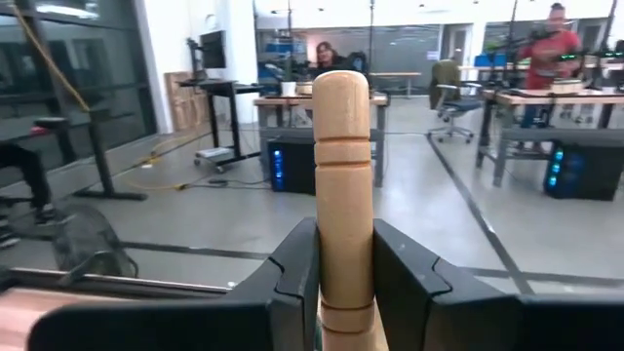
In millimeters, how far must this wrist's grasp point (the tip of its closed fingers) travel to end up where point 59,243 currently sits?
1693

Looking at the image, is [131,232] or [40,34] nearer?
[131,232]

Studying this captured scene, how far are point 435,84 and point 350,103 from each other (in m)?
4.906

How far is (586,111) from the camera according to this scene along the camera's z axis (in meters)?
3.156

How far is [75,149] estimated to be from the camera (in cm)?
377.3

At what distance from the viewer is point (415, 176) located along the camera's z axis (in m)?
3.393

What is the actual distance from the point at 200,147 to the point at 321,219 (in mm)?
4807

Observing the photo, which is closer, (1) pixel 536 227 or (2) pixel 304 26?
(1) pixel 536 227

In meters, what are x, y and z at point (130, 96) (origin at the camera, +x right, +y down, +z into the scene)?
(-2.836, -1.208, 4.722)

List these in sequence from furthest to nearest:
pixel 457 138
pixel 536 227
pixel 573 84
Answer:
pixel 457 138, pixel 573 84, pixel 536 227

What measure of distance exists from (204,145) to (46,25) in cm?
219.3

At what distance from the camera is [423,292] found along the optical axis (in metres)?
0.061

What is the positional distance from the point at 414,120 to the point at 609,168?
2988 millimetres

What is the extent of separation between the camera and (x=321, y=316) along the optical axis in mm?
98

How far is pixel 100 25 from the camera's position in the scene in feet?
13.709

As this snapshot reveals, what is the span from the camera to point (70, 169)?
12.261 feet

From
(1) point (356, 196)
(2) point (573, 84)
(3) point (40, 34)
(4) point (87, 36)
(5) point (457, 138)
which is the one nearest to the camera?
(1) point (356, 196)

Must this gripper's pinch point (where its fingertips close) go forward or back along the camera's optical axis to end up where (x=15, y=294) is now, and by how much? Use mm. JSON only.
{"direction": "forward", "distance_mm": 385}

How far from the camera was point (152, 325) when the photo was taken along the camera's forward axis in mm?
34

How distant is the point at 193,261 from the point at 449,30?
477.3 cm

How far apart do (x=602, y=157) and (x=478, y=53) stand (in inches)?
105.45

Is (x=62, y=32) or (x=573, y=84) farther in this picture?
(x=62, y=32)

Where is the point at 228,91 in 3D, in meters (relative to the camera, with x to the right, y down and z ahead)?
(-0.965, -0.915, 3.394)

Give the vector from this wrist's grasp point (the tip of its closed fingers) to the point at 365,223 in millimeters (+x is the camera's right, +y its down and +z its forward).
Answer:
(3, -5, -16)

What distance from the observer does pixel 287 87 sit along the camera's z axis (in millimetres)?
3105

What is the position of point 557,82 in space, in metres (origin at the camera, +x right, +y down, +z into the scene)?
(2.119, -0.832, 2.774)

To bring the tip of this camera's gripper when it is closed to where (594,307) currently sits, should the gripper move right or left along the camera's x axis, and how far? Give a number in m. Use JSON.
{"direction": "right", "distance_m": 0.020}
